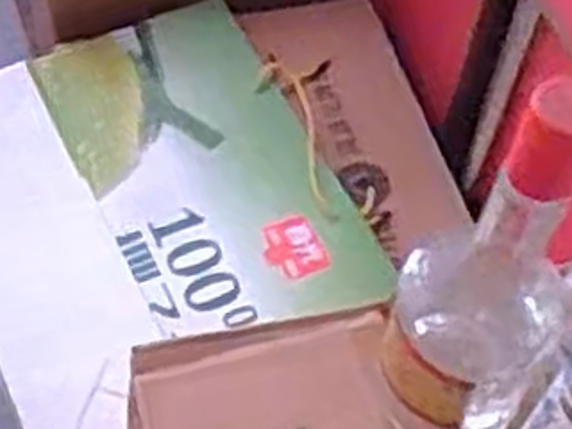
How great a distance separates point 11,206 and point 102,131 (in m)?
0.107

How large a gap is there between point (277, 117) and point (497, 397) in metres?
0.514

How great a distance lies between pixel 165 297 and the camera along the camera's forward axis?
97.1cm

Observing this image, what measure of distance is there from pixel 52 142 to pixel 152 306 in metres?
0.208

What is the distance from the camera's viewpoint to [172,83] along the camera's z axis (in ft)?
3.535

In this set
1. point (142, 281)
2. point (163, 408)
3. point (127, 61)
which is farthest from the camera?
point (127, 61)

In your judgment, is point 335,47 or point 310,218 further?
point 335,47

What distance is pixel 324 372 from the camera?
0.660 m

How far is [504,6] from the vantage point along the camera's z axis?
3.189ft

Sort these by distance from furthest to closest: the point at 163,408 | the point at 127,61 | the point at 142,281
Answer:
the point at 127,61 → the point at 142,281 → the point at 163,408

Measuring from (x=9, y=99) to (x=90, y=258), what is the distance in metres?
0.202

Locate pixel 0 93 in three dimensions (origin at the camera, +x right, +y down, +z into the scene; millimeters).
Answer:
(-271, -115, 1109)

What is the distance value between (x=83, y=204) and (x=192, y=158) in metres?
0.105

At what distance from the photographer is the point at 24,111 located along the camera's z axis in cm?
109.2

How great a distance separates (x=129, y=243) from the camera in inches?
39.28

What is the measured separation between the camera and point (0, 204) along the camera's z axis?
1045 millimetres

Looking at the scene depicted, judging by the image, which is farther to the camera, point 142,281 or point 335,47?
point 335,47

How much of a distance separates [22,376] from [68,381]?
1.64 inches

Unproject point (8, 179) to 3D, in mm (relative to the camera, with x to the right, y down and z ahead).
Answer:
(-253, -32, 1062)

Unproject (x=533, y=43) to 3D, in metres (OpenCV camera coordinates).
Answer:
(0.197, -0.136, 0.953)

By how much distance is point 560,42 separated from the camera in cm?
95.2

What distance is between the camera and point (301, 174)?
3.380 feet

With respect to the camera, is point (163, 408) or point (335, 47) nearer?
point (163, 408)
